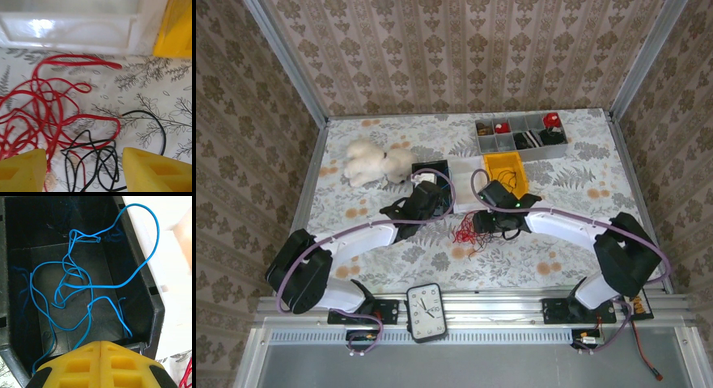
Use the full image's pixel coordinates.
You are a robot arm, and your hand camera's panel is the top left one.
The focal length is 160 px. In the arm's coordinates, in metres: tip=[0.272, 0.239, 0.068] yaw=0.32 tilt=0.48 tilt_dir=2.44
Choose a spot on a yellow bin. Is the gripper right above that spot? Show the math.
Yellow bin: pixel (189, 32)
Spot straight below the gripper: (99, 132)
Gap right in the picture ≈ 0.056 m
Gap up in the picture ≈ 0.069 m
Picture right, in the arm's axes = (cos(yaw), sin(yaw)) = (cos(0.32), sin(0.32)) = (0.949, 0.315)
Picture up, in the arm's axes = (-sin(yaw), cos(yaw)) = (-0.315, 0.949)
Move = gap right × picture right + gap up × picture up = 0.056 × (0.949, 0.315) + 0.069 × (-0.315, 0.949) = (0.031, 0.083) m
Goal = tip + move = (0.272, 0.239) + (0.031, 0.083) = (0.303, 0.322) m
Length of the move = √(0.031² + 0.083²) = 0.089 m
Lined up (within 0.02 m)? 0.089 ≥ 0.02, so no
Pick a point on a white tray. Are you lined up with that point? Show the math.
White tray: pixel (65, 28)
Spot straight below the gripper: (99, 132)
Gap right in the picture ≈ -0.014 m
Gap up in the picture ≈ 0.081 m
Picture right, in the arm's axes = (cos(yaw), sin(yaw)) = (cos(0.32), sin(0.32)) = (0.949, 0.315)
Picture up, in the arm's axes = (-sin(yaw), cos(yaw)) = (-0.315, 0.949)
Move = gap right × picture right + gap up × picture up = -0.014 × (0.949, 0.315) + 0.081 × (-0.315, 0.949) = (-0.039, 0.072) m
Goal = tip + move = (0.272, 0.239) + (-0.039, 0.072) = (0.233, 0.311) m
Length of the move = √((-0.039)² + 0.072²) = 0.082 m
Lined up (within 0.02 m)? 0.082 ≥ 0.02, so no
